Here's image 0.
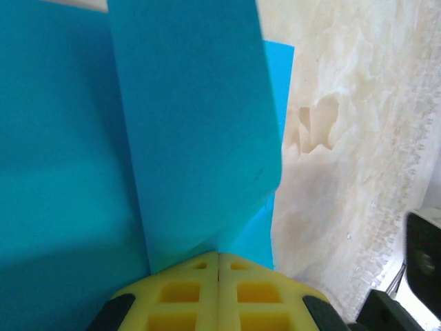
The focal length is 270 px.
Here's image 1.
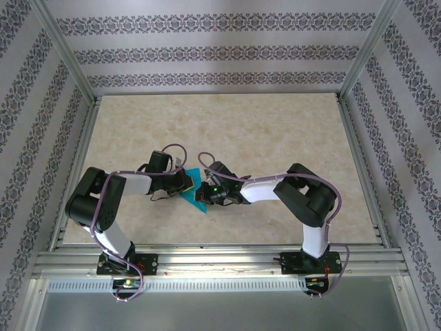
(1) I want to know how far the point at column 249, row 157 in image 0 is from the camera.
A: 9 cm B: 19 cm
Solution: A
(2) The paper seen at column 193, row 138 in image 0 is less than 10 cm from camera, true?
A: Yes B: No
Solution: A
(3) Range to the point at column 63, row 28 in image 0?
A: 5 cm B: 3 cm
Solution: A
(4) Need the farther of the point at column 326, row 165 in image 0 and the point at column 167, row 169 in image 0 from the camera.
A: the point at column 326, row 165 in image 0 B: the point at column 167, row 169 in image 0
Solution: A
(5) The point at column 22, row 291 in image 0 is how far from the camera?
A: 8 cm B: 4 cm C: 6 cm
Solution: C
